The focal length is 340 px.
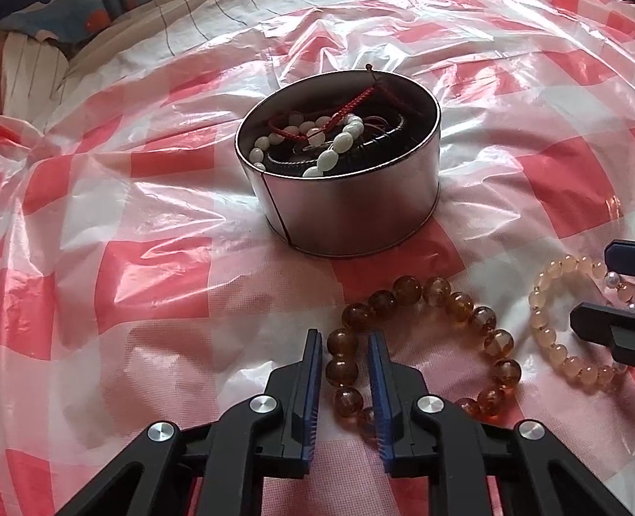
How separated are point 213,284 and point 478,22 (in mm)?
352

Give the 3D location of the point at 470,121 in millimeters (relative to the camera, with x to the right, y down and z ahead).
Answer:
(93, -84, 179)

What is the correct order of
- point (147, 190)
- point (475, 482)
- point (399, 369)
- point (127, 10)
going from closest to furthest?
point (475, 482)
point (399, 369)
point (147, 190)
point (127, 10)

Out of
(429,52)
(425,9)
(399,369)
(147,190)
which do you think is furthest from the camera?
(425,9)

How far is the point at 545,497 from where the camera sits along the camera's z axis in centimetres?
4.2

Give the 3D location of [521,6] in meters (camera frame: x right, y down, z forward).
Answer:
(0.250, -0.319, 0.272)

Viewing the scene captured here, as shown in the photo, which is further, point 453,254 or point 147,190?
point 147,190

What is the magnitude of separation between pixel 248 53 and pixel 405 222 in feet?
0.830

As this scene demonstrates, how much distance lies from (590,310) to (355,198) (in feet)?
0.342

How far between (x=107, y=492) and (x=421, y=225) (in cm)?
15.8

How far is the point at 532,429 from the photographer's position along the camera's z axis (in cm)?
6.2

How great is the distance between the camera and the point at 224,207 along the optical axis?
18.0cm

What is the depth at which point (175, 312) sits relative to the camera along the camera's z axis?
124 mm

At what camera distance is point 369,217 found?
137 millimetres

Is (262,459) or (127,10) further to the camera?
(127,10)

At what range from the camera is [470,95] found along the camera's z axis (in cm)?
19.0

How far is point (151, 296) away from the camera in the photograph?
0.416 feet

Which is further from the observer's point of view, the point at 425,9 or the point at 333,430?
the point at 425,9

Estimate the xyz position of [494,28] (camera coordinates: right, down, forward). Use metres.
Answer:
(0.171, -0.228, 0.240)

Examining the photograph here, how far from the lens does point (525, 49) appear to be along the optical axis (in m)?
0.207

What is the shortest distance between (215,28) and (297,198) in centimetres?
45.9

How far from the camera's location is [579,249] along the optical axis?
0.404ft

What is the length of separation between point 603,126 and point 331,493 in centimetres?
25.2
